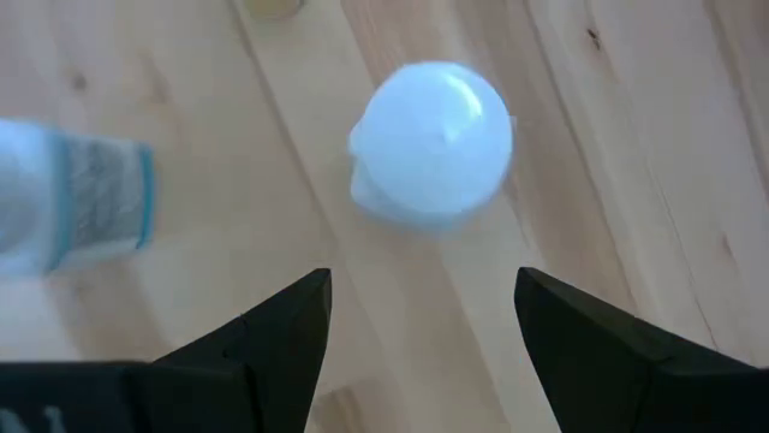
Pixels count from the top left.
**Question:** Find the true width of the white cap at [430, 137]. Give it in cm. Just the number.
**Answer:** 4.0

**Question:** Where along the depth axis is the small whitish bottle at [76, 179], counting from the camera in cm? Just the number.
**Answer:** 13.3

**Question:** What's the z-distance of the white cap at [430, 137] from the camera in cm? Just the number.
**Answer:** 9.6

